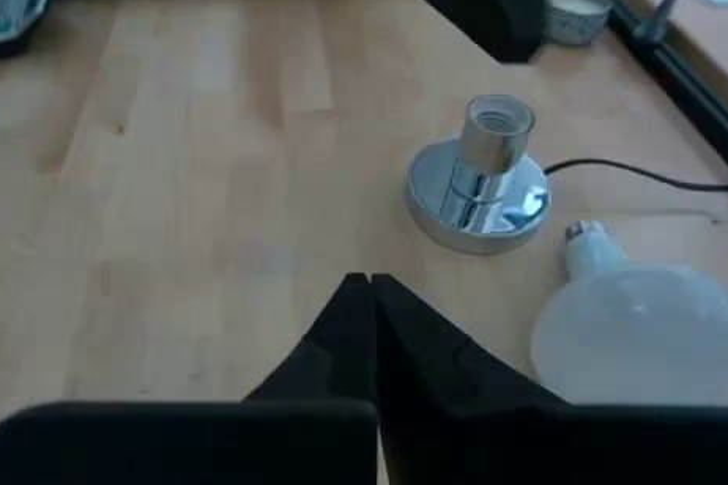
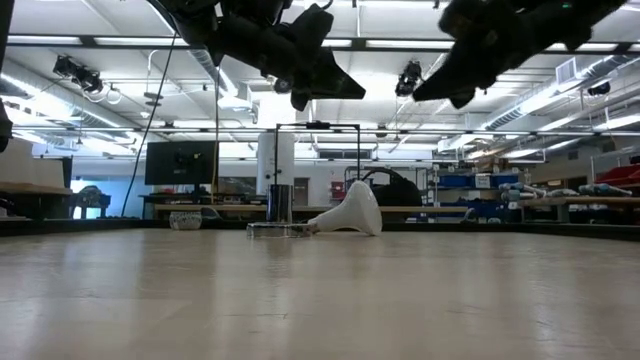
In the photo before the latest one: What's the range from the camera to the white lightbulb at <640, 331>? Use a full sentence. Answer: The estimated depth of the white lightbulb at <640, 331> from the camera is 29.6 cm.
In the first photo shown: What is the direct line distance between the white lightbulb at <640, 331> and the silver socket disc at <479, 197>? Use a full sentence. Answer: The 3D distance between the white lightbulb at <640, 331> and the silver socket disc at <479, 197> comes to 12.0 cm.
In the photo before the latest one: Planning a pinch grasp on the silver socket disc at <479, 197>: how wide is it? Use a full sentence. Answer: Edge to edge, the silver socket disc at <479, 197> spans 9.6 cm.
